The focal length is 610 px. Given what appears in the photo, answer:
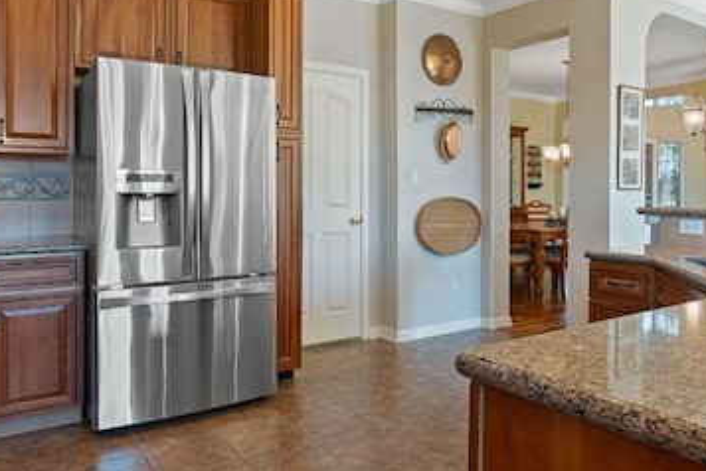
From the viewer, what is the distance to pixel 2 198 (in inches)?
130

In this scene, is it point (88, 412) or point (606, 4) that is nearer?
point (88, 412)

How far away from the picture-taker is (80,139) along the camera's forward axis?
3.12m

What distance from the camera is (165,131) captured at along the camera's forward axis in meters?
2.93

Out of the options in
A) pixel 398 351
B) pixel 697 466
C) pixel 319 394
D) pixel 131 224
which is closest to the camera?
pixel 697 466

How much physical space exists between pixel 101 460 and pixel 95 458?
0.04 metres

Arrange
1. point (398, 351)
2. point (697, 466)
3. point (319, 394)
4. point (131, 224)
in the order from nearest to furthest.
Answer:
point (697, 466)
point (131, 224)
point (319, 394)
point (398, 351)

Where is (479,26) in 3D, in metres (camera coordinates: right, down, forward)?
(1.03, -1.70, 4.79)

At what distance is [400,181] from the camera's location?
14.7 feet

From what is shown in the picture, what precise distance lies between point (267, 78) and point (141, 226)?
1.03m

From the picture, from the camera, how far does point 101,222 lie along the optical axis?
2828 mm

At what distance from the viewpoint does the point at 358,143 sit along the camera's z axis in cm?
447

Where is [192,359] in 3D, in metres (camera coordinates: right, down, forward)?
(-0.78, 0.60, 3.07)

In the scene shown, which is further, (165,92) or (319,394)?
(319,394)

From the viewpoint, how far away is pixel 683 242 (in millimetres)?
3071

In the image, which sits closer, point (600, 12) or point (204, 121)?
point (204, 121)

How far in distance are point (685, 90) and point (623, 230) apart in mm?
4818

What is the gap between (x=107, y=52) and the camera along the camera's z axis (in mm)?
3243

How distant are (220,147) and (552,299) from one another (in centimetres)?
413

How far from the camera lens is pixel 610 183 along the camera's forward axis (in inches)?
151

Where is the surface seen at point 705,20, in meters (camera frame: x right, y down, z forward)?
(2.73, -1.66, 4.47)

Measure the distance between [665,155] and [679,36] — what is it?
3.50 meters

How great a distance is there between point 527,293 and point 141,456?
4.50 m
